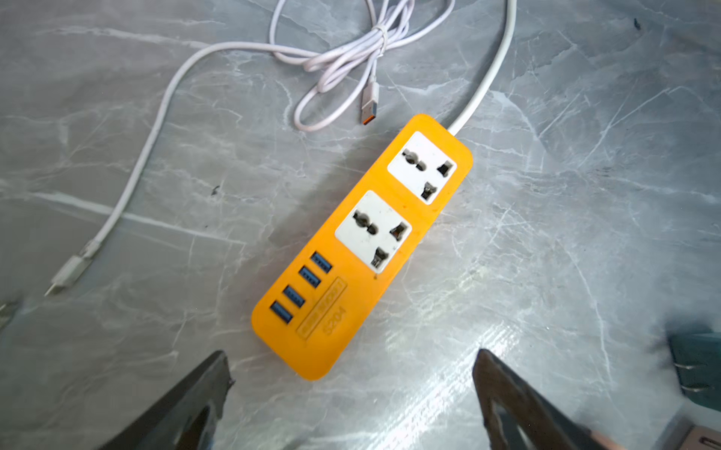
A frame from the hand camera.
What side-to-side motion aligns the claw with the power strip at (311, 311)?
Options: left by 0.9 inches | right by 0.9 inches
left by 0.9 inches
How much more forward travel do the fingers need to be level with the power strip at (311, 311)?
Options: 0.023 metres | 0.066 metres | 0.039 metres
0.039 metres
